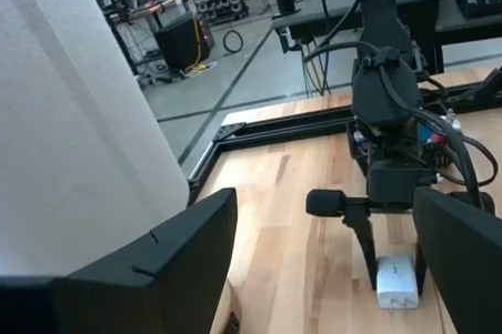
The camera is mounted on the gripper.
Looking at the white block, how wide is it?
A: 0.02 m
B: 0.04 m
B
